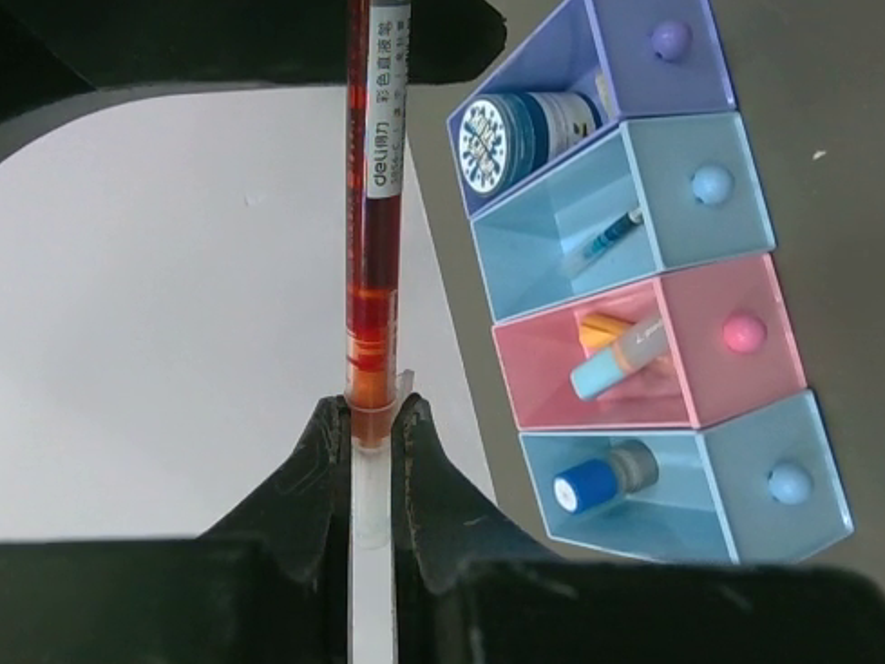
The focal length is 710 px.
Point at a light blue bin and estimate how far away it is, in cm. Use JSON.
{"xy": [674, 511], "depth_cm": 44.4}
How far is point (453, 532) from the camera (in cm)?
8.1
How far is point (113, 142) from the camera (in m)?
0.613
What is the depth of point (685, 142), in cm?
34.4
